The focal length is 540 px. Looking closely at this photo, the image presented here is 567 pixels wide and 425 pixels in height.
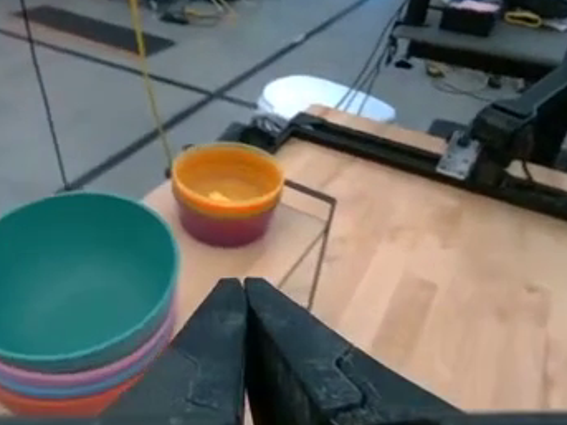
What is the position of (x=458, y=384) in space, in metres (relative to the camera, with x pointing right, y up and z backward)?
(0.196, -0.197, -0.650)

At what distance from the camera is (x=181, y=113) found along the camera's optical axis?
289.1cm

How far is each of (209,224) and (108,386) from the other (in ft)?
0.813

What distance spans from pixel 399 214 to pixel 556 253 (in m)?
0.237

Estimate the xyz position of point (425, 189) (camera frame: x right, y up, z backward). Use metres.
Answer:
(0.246, 0.041, -0.998)

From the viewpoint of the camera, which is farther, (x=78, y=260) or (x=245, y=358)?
(x=78, y=260)

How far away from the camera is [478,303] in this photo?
2.531ft

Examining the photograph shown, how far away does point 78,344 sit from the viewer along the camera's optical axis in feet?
1.182

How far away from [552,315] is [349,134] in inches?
19.72

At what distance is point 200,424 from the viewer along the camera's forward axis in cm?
3.4

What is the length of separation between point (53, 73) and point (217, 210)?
9.898 ft

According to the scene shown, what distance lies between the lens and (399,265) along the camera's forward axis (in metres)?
0.814

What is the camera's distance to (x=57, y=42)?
3.502 meters

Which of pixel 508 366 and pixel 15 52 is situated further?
pixel 15 52

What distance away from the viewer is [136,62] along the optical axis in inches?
132.78

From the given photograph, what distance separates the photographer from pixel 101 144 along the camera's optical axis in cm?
249.7

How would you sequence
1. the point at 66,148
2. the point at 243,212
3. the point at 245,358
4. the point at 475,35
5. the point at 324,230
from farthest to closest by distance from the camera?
the point at 66,148, the point at 475,35, the point at 324,230, the point at 243,212, the point at 245,358

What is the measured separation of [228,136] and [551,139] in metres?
0.642

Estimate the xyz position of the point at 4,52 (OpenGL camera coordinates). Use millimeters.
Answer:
(-1850, 1067, -3298)

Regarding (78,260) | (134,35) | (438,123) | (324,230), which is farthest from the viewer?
(134,35)

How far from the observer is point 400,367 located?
656mm

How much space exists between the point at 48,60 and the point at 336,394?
144.60 inches

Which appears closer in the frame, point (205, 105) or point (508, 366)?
point (508, 366)
